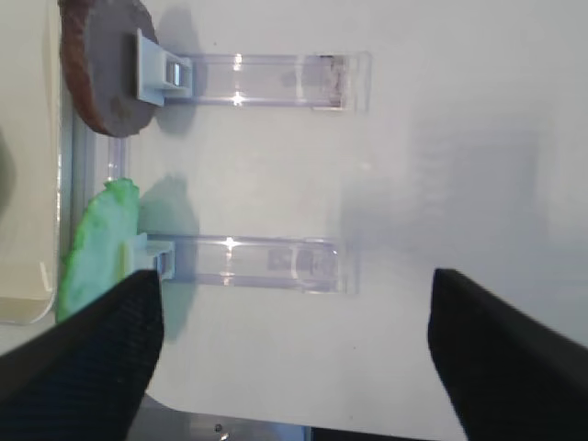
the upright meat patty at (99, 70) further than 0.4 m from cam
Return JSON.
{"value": false}
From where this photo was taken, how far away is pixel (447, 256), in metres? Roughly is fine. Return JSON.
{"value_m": 0.30}
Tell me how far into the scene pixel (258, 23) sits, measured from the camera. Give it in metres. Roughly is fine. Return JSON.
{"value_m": 0.30}
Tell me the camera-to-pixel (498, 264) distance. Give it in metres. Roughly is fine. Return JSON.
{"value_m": 0.30}
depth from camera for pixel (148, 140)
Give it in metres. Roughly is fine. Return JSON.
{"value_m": 0.32}
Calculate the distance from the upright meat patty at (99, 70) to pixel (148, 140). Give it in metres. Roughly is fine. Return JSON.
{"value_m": 0.09}
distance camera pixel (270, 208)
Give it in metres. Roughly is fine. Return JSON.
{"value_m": 0.31}
